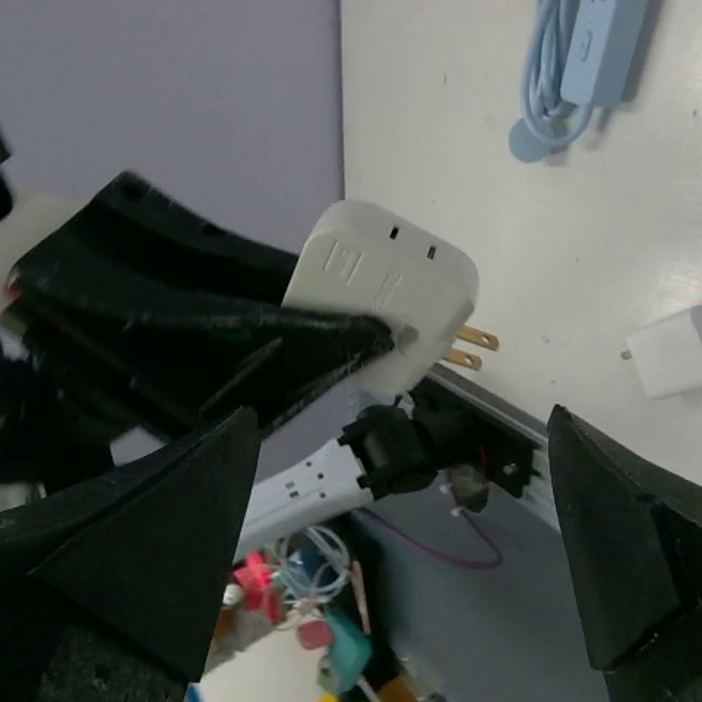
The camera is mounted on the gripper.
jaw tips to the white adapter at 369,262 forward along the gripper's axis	4.9 cm
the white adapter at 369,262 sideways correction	Left by 1.1 cm
